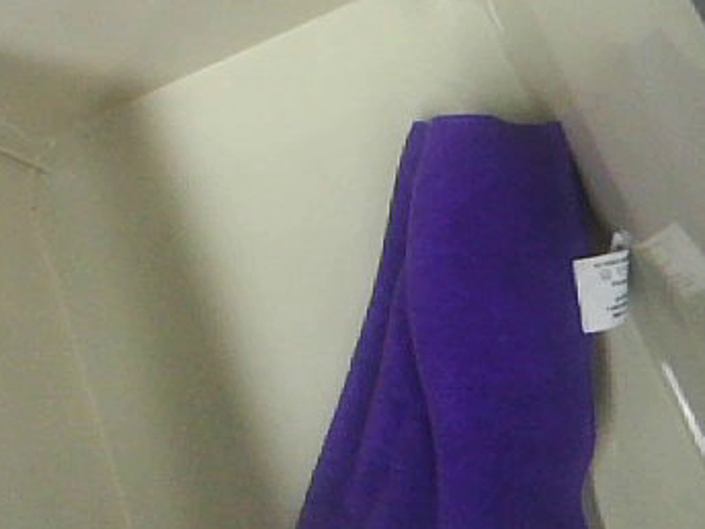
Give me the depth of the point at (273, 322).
41.7 centimeters.
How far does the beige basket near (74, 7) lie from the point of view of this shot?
34.7 centimeters.
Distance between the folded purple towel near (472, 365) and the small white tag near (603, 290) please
5.4 centimeters.
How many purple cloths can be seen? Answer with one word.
One
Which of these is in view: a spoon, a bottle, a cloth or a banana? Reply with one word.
Cloth
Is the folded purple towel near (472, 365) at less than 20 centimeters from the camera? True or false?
False.
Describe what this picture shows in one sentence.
A folded purple cloth with a white printed tag on its edge sits against the inside of a plain, light beige container.
